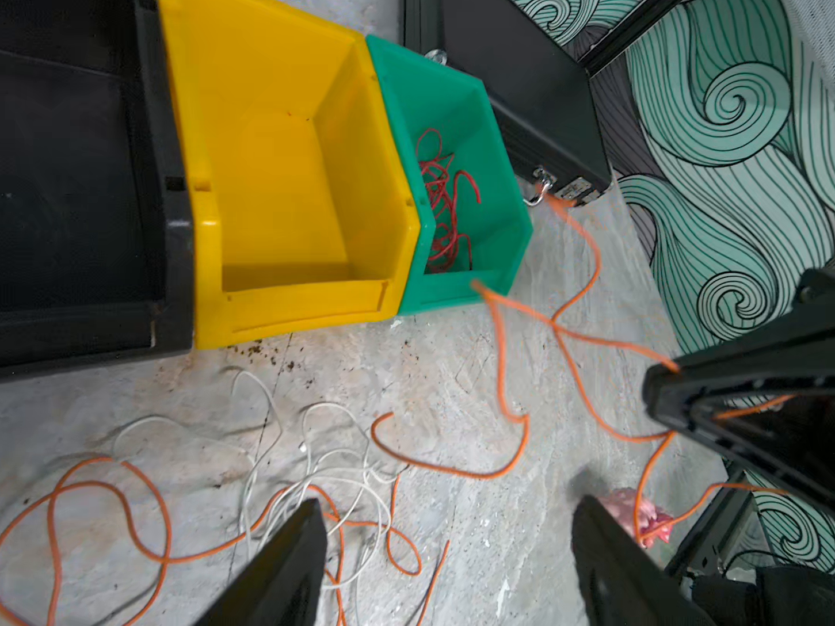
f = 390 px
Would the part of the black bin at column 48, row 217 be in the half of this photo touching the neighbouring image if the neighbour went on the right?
no

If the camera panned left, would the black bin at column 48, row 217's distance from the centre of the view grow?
no

